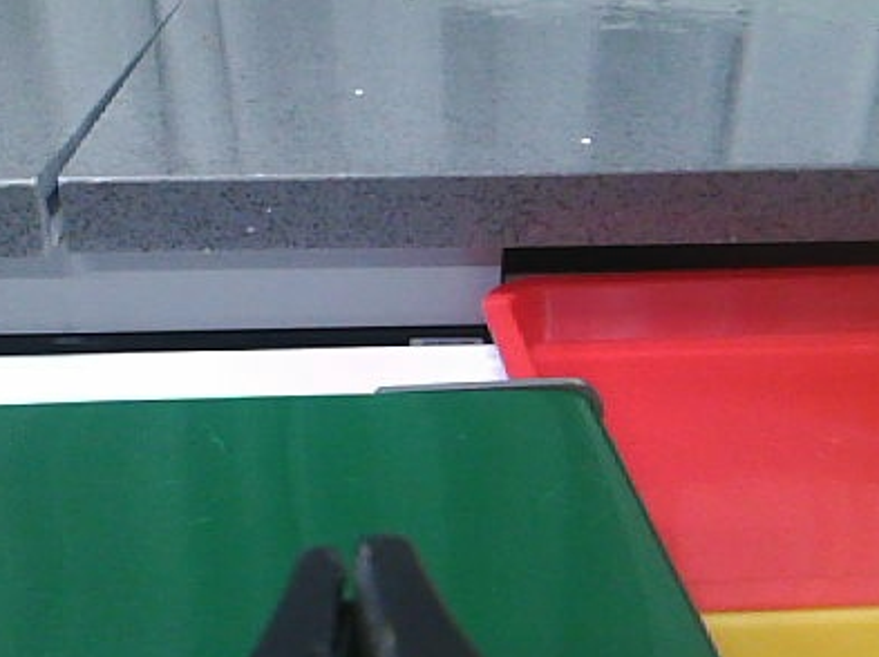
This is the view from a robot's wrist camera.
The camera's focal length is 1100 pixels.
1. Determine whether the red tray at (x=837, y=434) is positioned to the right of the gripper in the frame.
yep
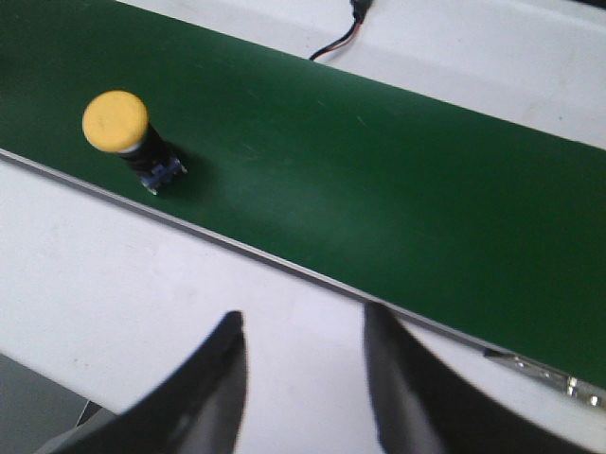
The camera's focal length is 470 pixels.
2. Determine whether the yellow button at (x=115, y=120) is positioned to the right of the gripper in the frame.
nope
